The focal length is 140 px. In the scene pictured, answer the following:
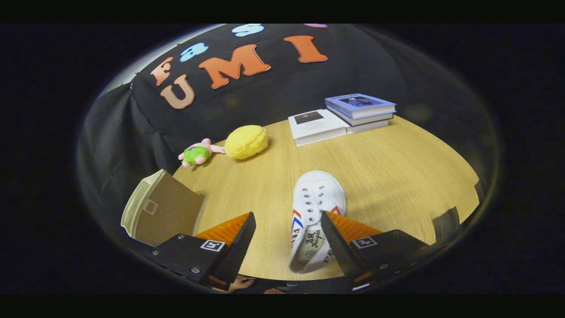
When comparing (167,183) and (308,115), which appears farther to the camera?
(308,115)

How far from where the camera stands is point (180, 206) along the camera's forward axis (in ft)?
0.855

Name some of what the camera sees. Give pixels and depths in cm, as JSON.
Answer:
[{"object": "white shoe", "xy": [314, 216], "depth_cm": 16.5}, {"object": "bench", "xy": [397, 176], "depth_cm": 20.4}]

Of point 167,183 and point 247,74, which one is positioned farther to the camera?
point 247,74

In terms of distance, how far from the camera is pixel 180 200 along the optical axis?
0.873 ft

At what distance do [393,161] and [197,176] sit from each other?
63.5cm

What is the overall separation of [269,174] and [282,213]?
5.14 inches

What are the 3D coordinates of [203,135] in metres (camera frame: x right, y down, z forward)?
(-0.535, -0.218, 0.805)

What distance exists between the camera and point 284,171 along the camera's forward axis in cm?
33.4

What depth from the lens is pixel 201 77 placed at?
520 mm

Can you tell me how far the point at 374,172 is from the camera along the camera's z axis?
235mm

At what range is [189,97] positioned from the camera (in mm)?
595

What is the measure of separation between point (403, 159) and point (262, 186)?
31.5cm

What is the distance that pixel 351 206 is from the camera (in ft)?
0.663

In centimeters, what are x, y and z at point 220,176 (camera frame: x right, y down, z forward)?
(-21.5, 4.1, 43.0)

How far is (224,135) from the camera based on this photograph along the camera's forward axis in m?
0.810

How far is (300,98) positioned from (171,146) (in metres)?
1.045

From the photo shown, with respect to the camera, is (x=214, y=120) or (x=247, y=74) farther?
(x=214, y=120)
